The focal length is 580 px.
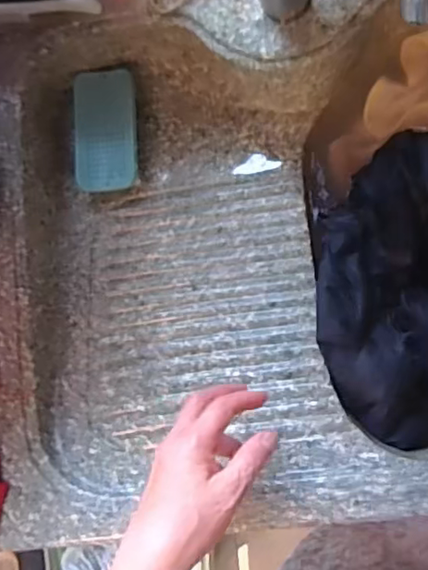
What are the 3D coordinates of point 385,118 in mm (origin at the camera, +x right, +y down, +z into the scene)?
(202, -197, 654)

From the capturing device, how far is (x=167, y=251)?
0.652m

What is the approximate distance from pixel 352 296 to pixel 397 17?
1.042ft

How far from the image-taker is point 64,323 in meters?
0.651

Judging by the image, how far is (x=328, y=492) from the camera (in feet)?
1.759

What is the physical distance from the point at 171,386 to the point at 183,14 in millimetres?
378

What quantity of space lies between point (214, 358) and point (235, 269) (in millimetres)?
95

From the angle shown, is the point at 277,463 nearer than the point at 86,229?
Yes

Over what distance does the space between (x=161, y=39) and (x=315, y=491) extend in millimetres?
487

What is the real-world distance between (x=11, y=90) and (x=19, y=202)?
116mm

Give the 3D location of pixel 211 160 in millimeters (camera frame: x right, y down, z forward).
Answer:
(-2, -144, 671)

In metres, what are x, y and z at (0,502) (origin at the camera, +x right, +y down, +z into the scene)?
(-0.195, 0.200, 0.605)

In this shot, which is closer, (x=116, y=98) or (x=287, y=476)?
(x=287, y=476)

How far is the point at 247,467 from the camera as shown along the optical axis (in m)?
0.430

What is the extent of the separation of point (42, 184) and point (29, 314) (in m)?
0.144

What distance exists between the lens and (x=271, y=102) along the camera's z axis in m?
0.633

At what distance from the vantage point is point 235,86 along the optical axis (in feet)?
2.156

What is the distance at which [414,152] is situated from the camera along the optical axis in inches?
23.40

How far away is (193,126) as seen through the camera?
67.9 cm

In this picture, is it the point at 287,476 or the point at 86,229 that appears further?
the point at 86,229

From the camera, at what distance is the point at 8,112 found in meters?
0.622
